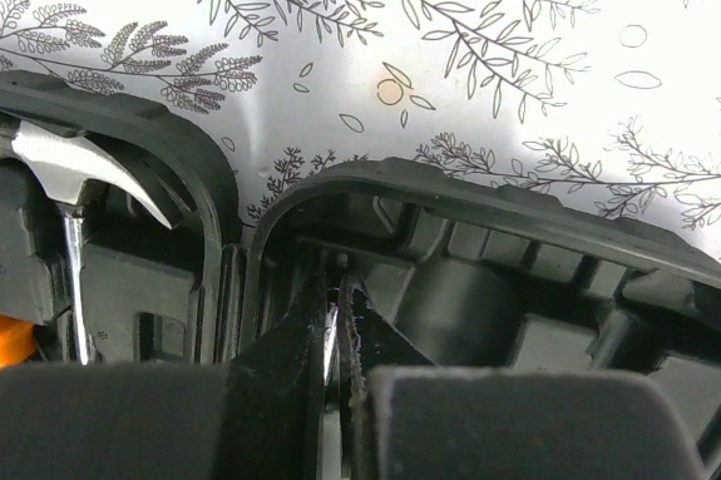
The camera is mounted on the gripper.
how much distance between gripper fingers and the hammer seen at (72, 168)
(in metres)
0.081
